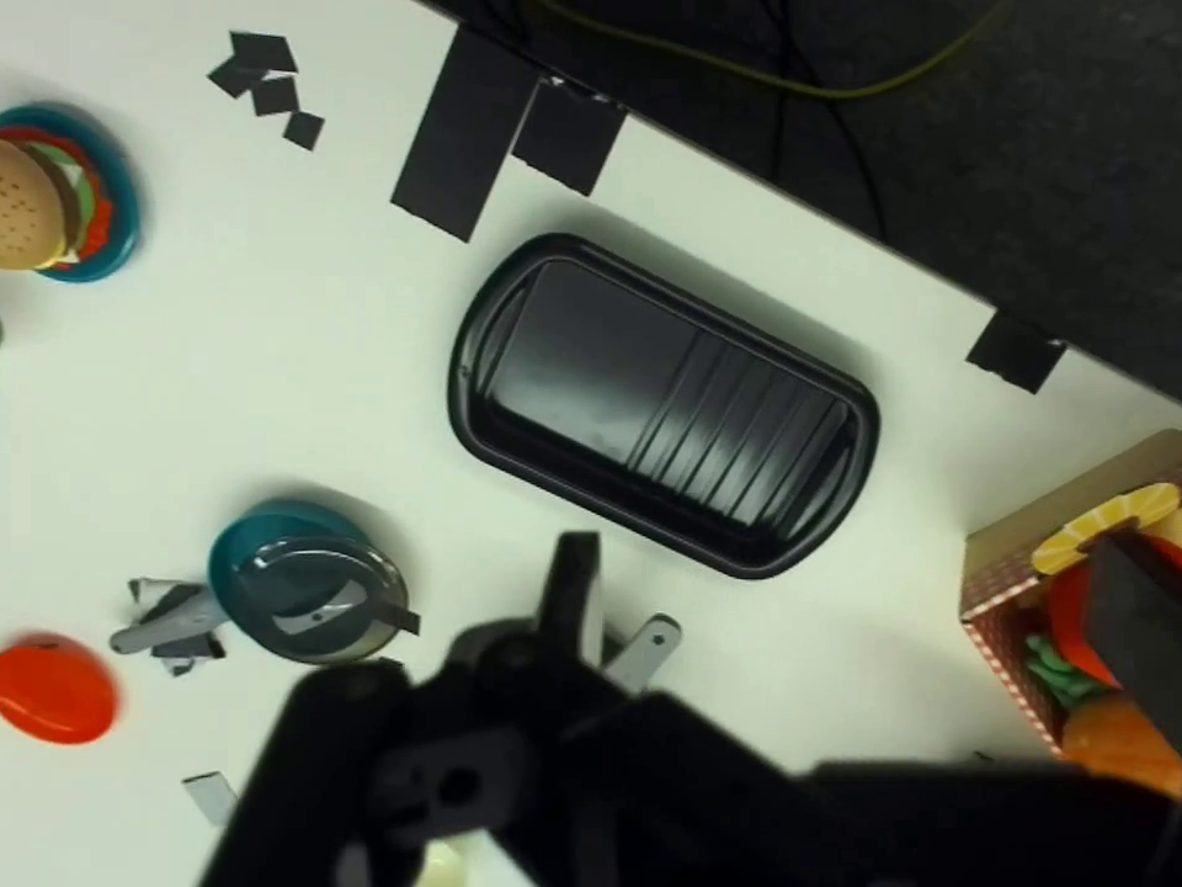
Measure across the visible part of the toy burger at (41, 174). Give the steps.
True size ≈ 9.7 cm
Edge pixels: (22, 269), (56, 106)
Size in pixels = √((56 - 22)² + (269 - 106)²) = 167 px
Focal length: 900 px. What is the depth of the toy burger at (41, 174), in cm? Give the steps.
Distance = focal length × true size / size in pixels = 900 × 9.7 / 167 = 52.3 cm
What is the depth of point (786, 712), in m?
0.659
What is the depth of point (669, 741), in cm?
9.2
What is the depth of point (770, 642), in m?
0.634
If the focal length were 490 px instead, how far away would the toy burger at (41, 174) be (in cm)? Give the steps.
Distance = focal length × true size / size in pixels = 490 × 9.7 / 167 = 28.5 cm
